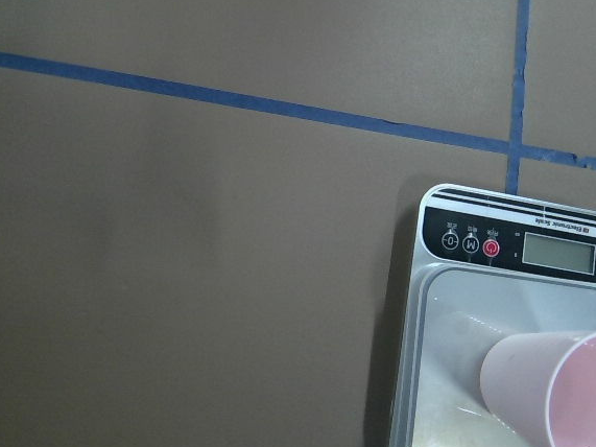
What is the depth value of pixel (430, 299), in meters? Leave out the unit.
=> 0.305
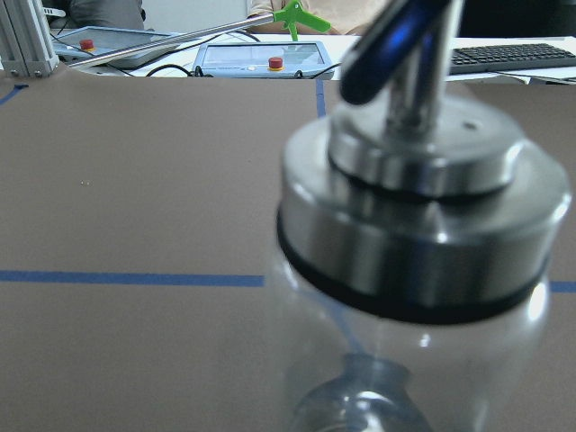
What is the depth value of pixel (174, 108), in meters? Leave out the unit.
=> 0.510
